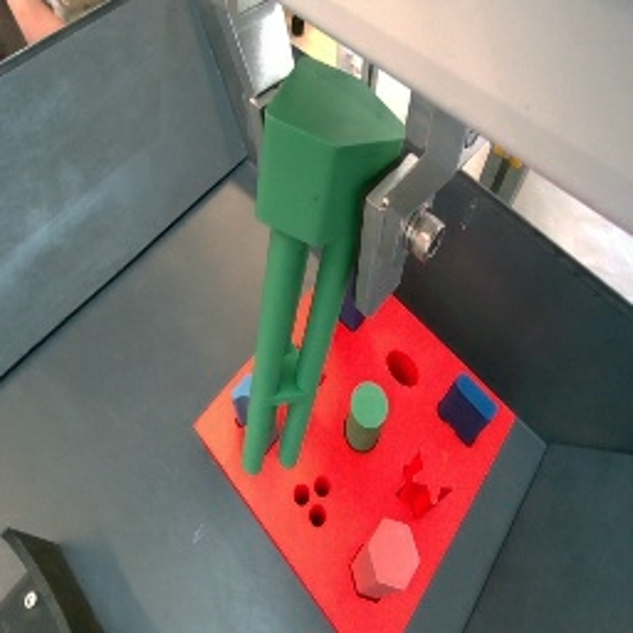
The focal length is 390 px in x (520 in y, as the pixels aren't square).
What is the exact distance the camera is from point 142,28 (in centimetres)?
50.7

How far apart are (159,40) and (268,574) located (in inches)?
20.39

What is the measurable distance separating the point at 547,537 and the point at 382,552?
0.720 feet

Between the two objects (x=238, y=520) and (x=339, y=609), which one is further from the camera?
(x=238, y=520)

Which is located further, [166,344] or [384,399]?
[166,344]

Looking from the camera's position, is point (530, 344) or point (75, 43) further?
point (75, 43)

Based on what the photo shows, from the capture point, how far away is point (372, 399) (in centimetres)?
34.1

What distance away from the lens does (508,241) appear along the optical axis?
37.8 cm

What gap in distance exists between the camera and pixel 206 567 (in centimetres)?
37.6

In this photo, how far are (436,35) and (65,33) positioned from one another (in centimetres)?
55.3

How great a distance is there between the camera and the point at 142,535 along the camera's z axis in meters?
0.386

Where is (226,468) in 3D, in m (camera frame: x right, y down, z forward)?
(-0.079, 0.108, 0.365)

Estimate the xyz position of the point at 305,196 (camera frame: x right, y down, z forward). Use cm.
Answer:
(-0.1, -2.7, 11.4)

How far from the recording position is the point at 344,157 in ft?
0.356

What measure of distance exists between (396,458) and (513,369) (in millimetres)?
163

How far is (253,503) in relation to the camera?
0.353 metres

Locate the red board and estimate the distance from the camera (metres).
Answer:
(426, 525), 0.349 metres

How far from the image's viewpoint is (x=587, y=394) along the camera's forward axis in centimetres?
37.7
